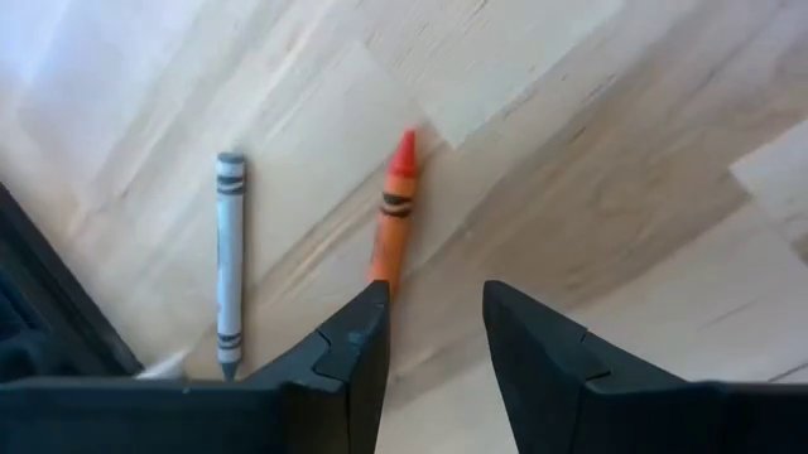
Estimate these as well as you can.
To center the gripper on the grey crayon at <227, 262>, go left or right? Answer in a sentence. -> Relative to the end effector, the grey crayon at <227, 262> falls on the left.
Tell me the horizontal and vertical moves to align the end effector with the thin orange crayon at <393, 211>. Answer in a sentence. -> Centering the claw on the thin orange crayon at <393, 211> means moving it 1.4 cm to the left and 2.0 cm up.
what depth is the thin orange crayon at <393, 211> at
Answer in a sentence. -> The estimated depth of the thin orange crayon at <393, 211> from the camera is 11.9 cm.
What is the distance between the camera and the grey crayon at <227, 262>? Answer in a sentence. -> The range from the camera to the grey crayon at <227, 262> is 14.6 cm.
